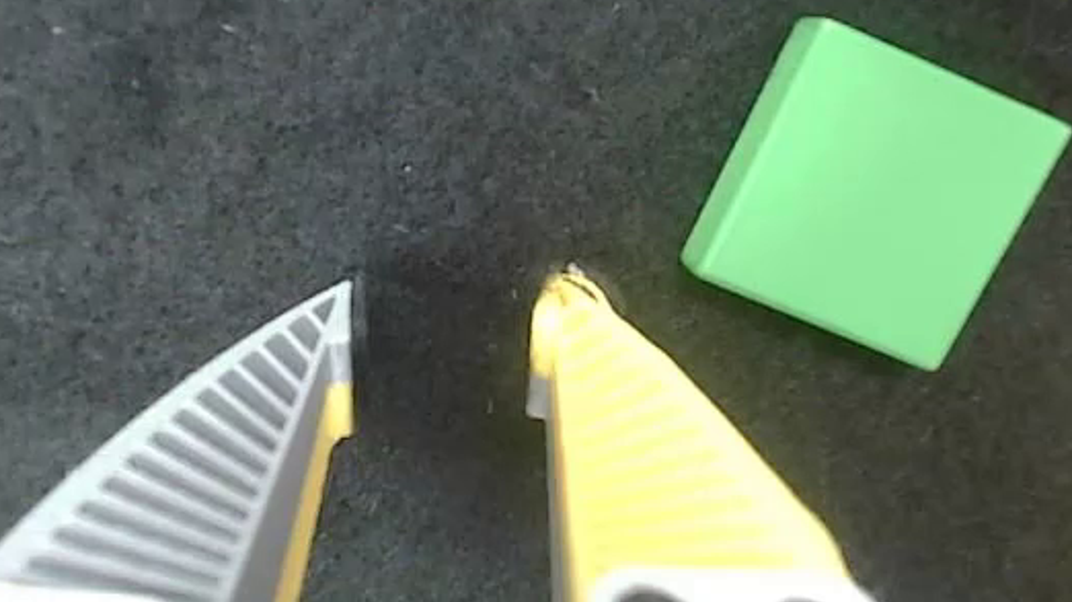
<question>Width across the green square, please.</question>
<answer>Around 1.5 in.</answer>
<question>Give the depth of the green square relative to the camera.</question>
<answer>Around 5.0 in.</answer>
